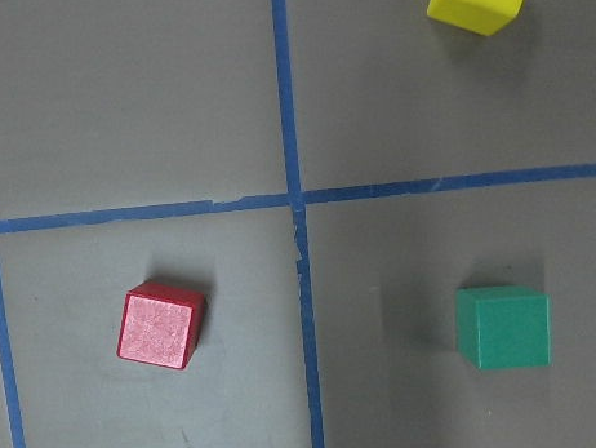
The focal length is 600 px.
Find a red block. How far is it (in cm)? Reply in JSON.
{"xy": [163, 315], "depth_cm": 41.2}
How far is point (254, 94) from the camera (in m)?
0.437
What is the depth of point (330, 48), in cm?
43.0
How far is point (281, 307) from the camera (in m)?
0.460
